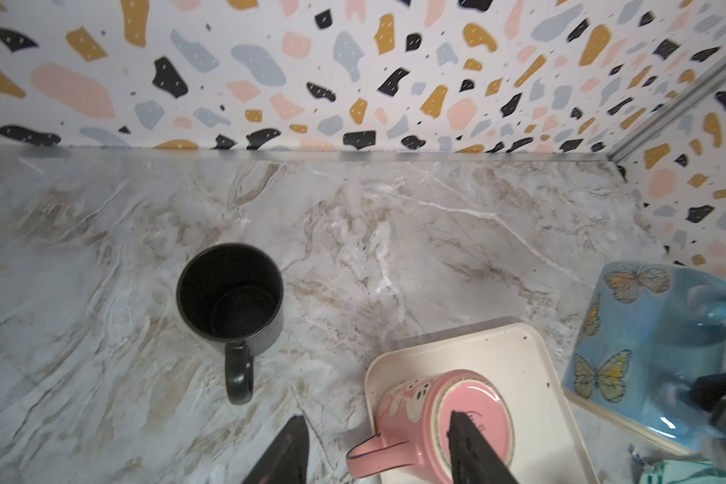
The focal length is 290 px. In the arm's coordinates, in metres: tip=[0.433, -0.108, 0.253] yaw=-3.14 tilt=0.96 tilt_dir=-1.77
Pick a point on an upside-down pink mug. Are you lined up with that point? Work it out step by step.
Upside-down pink mug: at (473, 399)
Where the gripper would land if lowered vertically: (313, 426)
Offset right in the image ~ 0.119 m
Offset up in the image ~ 0.019 m
Image right, in the arm's axes = (cos(yaw), sin(yaw)) = (cos(-3.14), sin(-3.14)) = (-1.000, -0.002)
Image up, in the arm's axes = (-sin(yaw), cos(yaw)) = (0.002, -1.000)
Move = offset right * image right + offset up * image up = 0.119 * (-1.000, -0.002) + 0.019 * (0.002, -1.000) = (-0.119, -0.019) m
Target = tip + move = (0.433, -0.108) + (-0.119, -0.019) = (0.314, -0.127) m
Length of the move = sqrt((-0.119)**2 + (-0.019)**2) = 0.121 m
Lined up (within 0.02 m)? 0.121 >= 0.02, so no
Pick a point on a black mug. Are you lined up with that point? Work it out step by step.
Black mug: at (230, 292)
Where the gripper would land if lowered vertically: (313, 426)
Offset right in the image ~ -0.104 m
Offset up in the image ~ 0.126 m
Image right, in the arm's axes = (cos(yaw), sin(yaw)) = (cos(-3.14), sin(-3.14)) = (-1.000, -0.002)
Image up, in the arm's axes = (-sin(yaw), cos(yaw)) = (0.002, -1.000)
Move = offset right * image right + offset up * image up = -0.104 * (-1.000, -0.002) + 0.126 * (0.002, -1.000) = (0.104, -0.126) m
Target = tip + move = (0.433, -0.108) + (0.104, -0.126) = (0.537, -0.234) m
Length of the move = sqrt(0.104**2 + (-0.126)**2) = 0.163 m
Lined up (within 0.02 m)? 0.163 >= 0.02, so no
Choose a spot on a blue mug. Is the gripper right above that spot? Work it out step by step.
Blue mug: at (632, 336)
Where the gripper would land if lowered vertically: (313, 426)
Offset right in the image ~ 0.202 m
Offset up in the image ~ 0.054 m
Image right, in the arm's axes = (cos(yaw), sin(yaw)) = (cos(-3.14), sin(-3.14)) = (-1.000, -0.002)
Image up, in the arm's axes = (-sin(yaw), cos(yaw)) = (0.002, -1.000)
Move = offset right * image right + offset up * image up = 0.202 * (-1.000, -0.002) + 0.054 * (0.002, -1.000) = (-0.202, -0.054) m
Target = tip + move = (0.433, -0.108) + (-0.202, -0.054) = (0.231, -0.162) m
Length of the move = sqrt((-0.202)**2 + (-0.054)**2) = 0.209 m
Lined up (within 0.02 m)? 0.209 >= 0.02, so no
